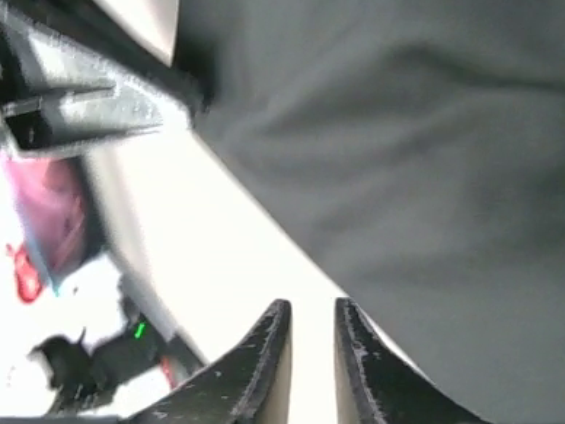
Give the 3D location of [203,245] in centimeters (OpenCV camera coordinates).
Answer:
(-5.7, 2.5, 41.9)

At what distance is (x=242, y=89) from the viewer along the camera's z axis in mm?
254

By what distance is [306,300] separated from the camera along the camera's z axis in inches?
12.17

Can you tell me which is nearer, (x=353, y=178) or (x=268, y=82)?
(x=353, y=178)

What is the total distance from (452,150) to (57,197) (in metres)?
0.598

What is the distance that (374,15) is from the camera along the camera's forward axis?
168 millimetres

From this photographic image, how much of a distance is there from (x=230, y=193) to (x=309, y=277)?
2.99 inches

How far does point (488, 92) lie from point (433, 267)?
67 millimetres

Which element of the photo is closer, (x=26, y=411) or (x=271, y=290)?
(x=271, y=290)

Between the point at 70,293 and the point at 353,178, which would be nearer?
the point at 353,178

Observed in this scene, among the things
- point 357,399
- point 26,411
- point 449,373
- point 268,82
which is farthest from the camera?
point 26,411

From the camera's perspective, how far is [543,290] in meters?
0.153

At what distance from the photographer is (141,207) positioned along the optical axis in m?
0.524

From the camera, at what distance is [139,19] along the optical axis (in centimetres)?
34.7

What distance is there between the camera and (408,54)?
6.36 inches

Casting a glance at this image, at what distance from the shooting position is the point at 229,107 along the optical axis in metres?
0.270

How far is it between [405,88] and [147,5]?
21.0 centimetres

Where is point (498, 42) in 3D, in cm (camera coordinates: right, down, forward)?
(5.2, -4.0, 13.4)

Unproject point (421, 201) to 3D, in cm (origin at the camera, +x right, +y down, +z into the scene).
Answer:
(4.5, -0.3, 18.0)

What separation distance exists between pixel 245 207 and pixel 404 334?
13.7 centimetres

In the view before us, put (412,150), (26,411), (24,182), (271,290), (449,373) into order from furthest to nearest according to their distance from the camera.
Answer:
(24,182), (26,411), (271,290), (449,373), (412,150)

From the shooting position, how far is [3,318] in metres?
0.674

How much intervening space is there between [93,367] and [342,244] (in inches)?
19.59
